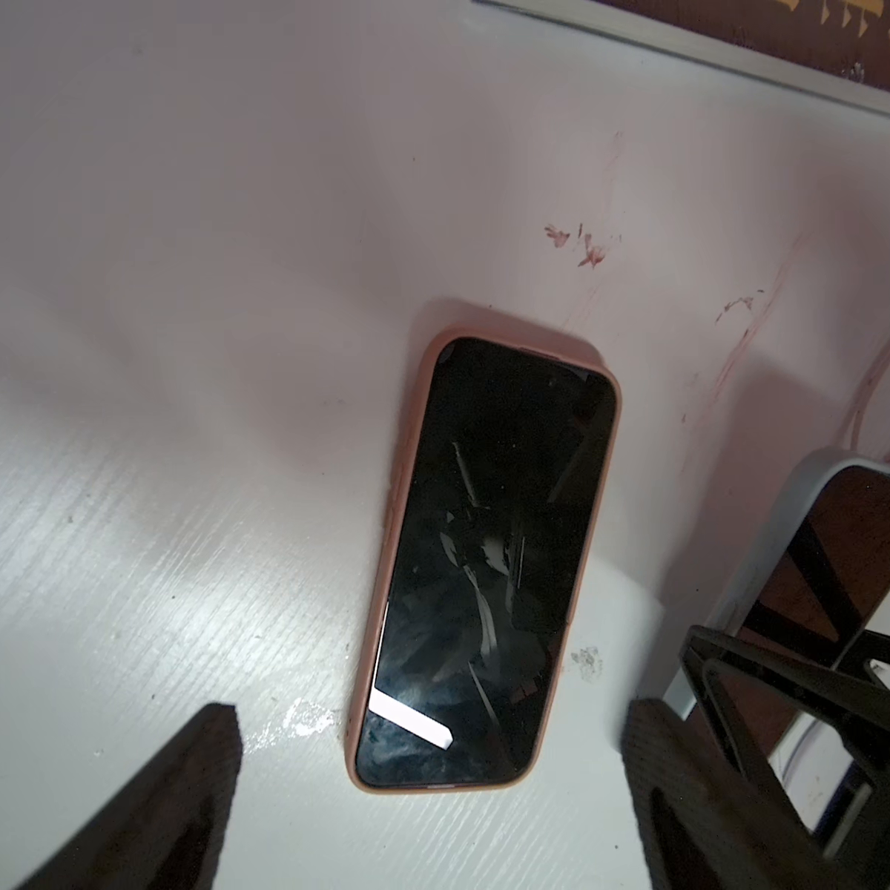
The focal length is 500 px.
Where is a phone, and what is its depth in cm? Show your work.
Position in the image: (504, 446)
Endpoints: (426, 789), (528, 346)
Span in pixels = √((528 − 426)² + (789 − 346)²) = 455 px
Actual span ≈ 15.1 cm
Distance = focal length × actual span ÷ span in pixels = 500 × 15.1 ÷ 455 = 16.6 cm
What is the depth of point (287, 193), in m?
0.144
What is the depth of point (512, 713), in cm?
18.7
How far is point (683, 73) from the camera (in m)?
0.180
